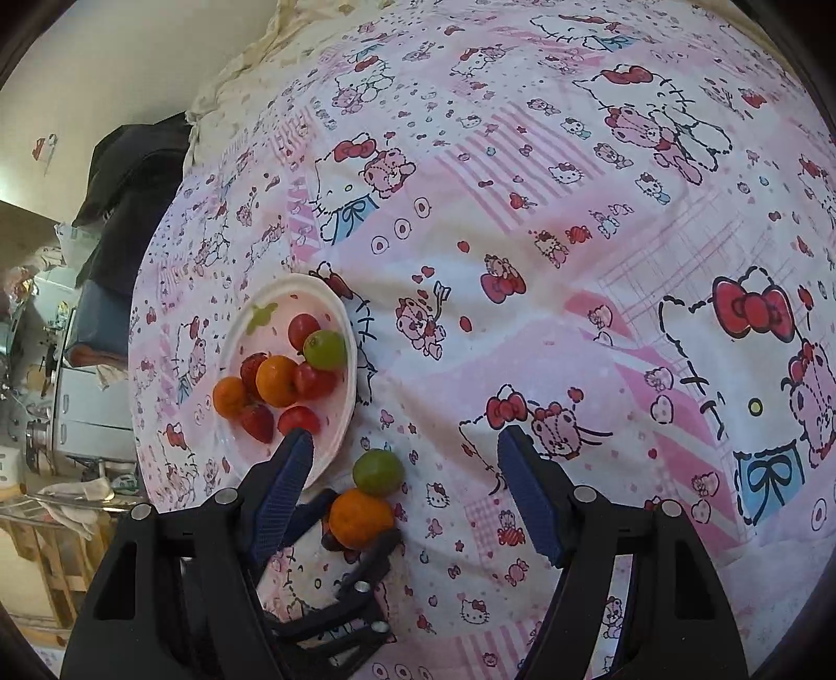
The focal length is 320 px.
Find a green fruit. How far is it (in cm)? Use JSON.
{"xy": [378, 472], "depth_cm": 19.5}
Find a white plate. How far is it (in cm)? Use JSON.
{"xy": [350, 366], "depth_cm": 22.7}
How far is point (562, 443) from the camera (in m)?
0.139
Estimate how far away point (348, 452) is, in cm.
23.1
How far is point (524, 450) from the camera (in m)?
0.096
